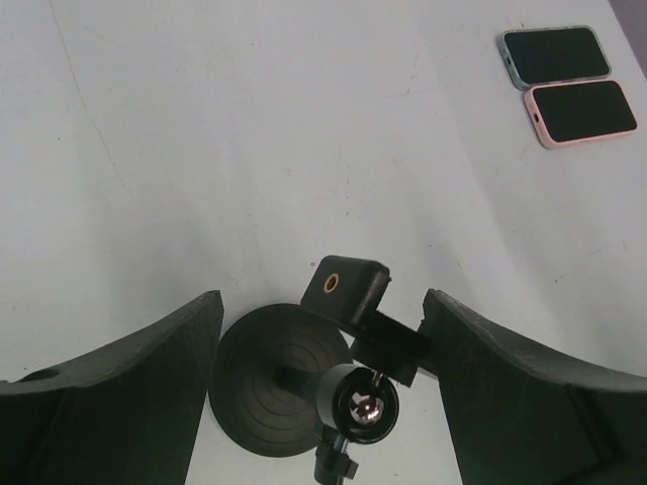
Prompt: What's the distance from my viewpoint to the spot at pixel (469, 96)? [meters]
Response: around 0.432 meters

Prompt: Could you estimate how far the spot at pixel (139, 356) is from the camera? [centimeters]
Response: around 9.0 centimeters

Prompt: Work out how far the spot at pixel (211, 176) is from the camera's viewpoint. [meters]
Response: around 0.335 meters

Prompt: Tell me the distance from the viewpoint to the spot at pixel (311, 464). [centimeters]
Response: around 30.4 centimeters

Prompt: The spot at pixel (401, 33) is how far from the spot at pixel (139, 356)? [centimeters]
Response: around 44.2 centimeters

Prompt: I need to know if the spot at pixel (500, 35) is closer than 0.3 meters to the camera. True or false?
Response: false

